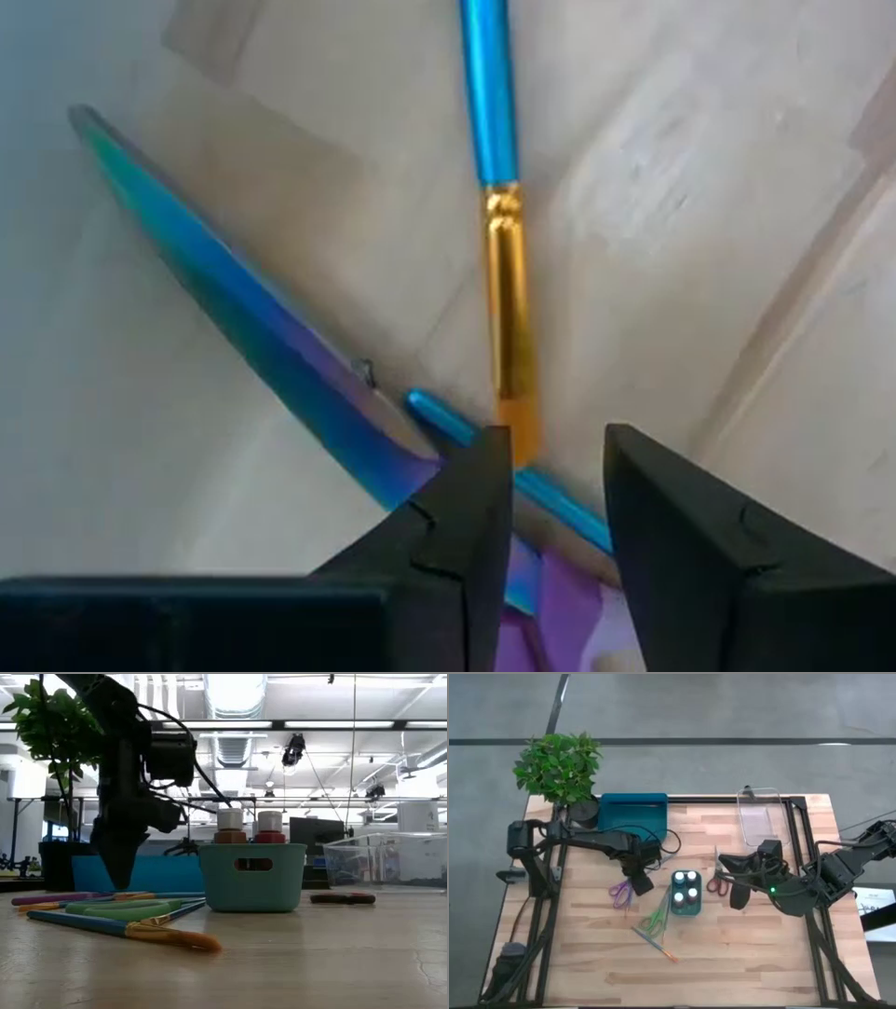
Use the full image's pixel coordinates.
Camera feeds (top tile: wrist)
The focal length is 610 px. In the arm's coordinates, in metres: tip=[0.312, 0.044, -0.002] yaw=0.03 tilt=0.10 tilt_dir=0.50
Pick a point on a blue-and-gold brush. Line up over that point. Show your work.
Blue-and-gold brush: at (499, 206)
Where the gripper would land: (550, 420)
Offset right in the picture: about -0.011 m
Offset up in the picture: about 0.042 m
Picture right, in the arm's axes = (cos(yaw), sin(yaw)) = (cos(0.03), sin(0.03)) = (1.000, 0.030)
Picture up, in the arm's axes = (-sin(yaw), cos(yaw)) = (-0.030, 1.000)
Move = offset right * picture right + offset up * picture up = -0.011 * (1.000, 0.030) + 0.042 * (-0.030, 1.000) = (-0.012, 0.042) m
Goal = tip + move = (0.312, 0.044) + (-0.012, 0.042) = (0.300, 0.086) m
Length of the move = sqrt((-0.012)^2 + 0.042^2) = 0.044 m
Lined up already (within 0.02 m)? 0.044 >= 0.02, so no
